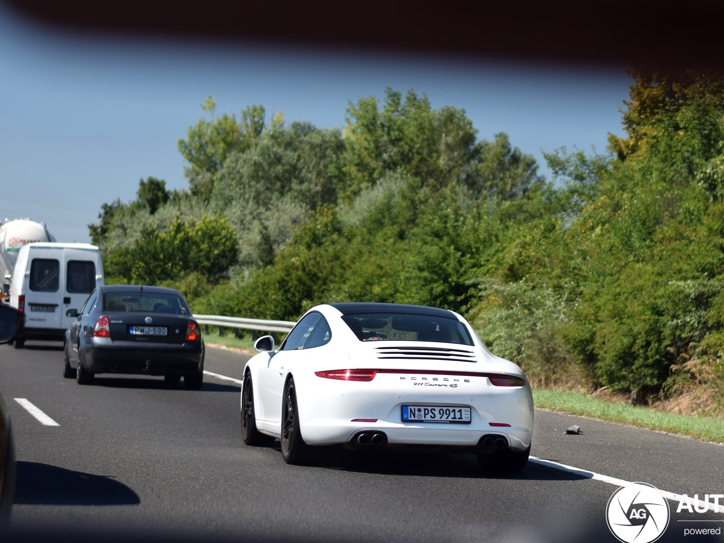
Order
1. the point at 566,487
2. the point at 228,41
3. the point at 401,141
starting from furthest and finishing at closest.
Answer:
the point at 401,141 > the point at 566,487 > the point at 228,41

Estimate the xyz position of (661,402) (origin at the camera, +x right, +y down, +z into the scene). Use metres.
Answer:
(4.86, 2.13, 16.96)

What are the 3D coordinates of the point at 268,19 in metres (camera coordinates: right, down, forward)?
(-0.38, -1.03, 4.27)

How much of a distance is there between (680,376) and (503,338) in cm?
545

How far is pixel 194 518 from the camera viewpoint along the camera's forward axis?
628 cm

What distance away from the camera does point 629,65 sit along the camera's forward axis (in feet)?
15.6

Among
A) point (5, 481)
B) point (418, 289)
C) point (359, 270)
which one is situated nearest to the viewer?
point (5, 481)

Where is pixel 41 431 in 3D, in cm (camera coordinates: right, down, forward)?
(-320, 160, 1053)

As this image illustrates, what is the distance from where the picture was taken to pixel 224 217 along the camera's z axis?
72.5 meters

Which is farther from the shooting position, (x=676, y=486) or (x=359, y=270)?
(x=359, y=270)

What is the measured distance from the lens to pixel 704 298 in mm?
16217

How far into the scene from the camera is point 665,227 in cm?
1767

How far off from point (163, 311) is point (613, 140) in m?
29.1

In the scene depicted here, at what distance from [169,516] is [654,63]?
3.83 meters

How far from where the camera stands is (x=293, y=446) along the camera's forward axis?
854 centimetres

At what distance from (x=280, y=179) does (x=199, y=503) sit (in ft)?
217

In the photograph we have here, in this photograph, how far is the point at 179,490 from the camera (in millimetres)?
7306

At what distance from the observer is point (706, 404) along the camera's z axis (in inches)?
613

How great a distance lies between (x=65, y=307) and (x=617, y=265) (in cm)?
1505

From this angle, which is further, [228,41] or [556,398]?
[556,398]

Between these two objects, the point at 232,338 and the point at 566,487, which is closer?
the point at 566,487

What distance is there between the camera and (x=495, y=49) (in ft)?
15.2

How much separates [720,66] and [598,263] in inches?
568
